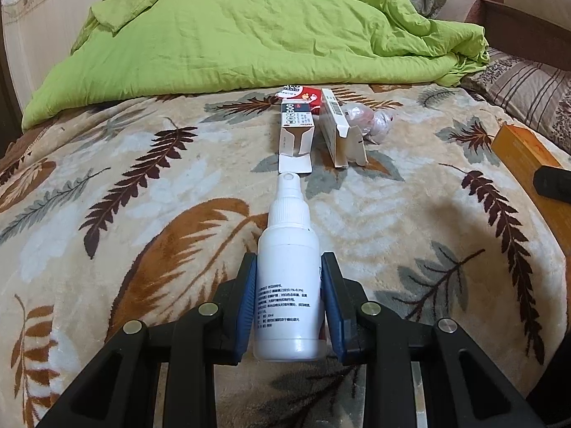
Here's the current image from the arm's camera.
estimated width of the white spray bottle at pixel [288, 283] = 2.8 centimetres
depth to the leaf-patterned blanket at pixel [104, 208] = 20.0 centimetres
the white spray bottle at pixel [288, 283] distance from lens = 9.6 centimetres
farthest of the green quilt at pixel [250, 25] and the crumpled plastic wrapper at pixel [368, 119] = the green quilt
